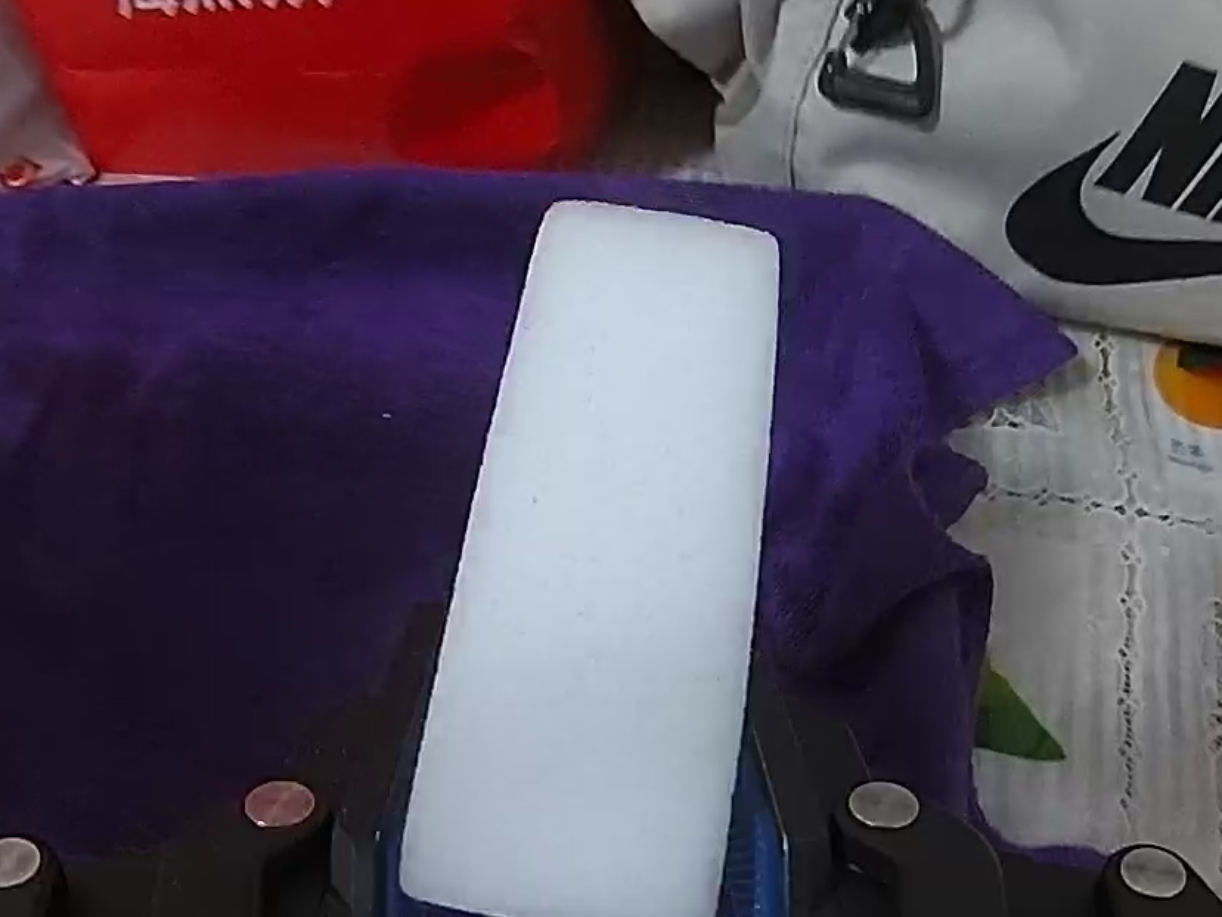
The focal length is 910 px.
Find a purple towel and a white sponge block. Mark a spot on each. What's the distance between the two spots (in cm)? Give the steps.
Purple towel: pixel (139, 492), depth: about 23.2 cm
White sponge block: pixel (582, 733), depth: about 7.8 cm
Difference across the image: about 12.3 cm
Depth difference = 23.2 - 7.8 = 15.4 cm
Straight-line distance = sqrt(difference across the image^2 + depth difference^2) = sqrt(12.3^2 + 15.4^2) = 19.7 cm
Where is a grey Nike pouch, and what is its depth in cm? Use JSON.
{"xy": [1206, 73], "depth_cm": 18.1}
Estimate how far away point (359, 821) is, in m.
0.074
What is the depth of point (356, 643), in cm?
20.1
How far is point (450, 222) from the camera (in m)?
0.260
